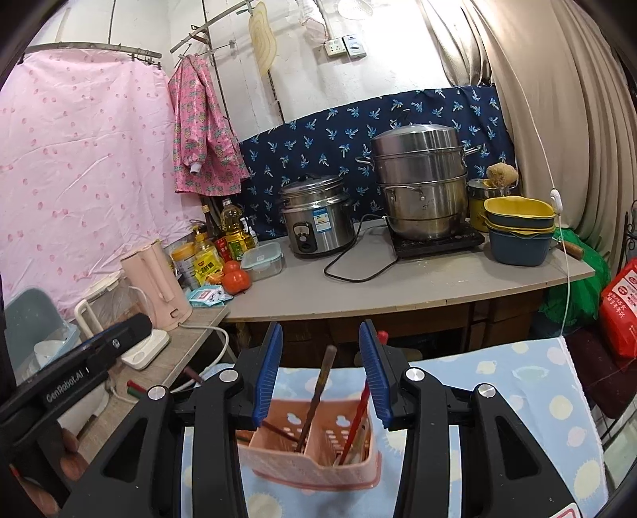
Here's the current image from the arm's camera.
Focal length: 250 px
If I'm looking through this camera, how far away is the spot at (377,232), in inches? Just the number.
37.9
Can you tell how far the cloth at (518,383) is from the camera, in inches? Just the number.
10.5
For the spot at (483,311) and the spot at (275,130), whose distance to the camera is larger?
spot at (275,130)
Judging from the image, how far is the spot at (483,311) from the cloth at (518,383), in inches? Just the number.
15.7
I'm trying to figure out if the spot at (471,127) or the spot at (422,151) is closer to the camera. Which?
spot at (422,151)
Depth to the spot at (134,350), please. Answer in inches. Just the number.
18.6
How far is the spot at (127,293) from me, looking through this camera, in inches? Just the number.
19.4
